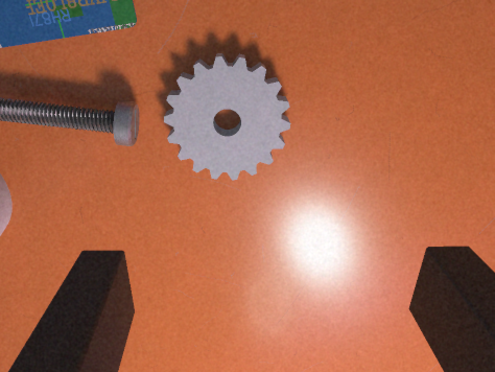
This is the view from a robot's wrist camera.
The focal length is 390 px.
sideways alignment to the spot at column 191, row 84	Left: 0.025m
sideways offset of the spot at column 368, row 305 from fingertips	Right: 0.071m
the gear ahead of fingertips along the gripper's pointing direction	0.092m
wrist frame vert delta from the gripper axis to the bolt	Up: 0.011m
viewer distance to the bolt	0.164m
pre-approach gripper alignment for the gear	Left: 0.006m, up: 0.019m
left or right from the gripper to the bolt	Left
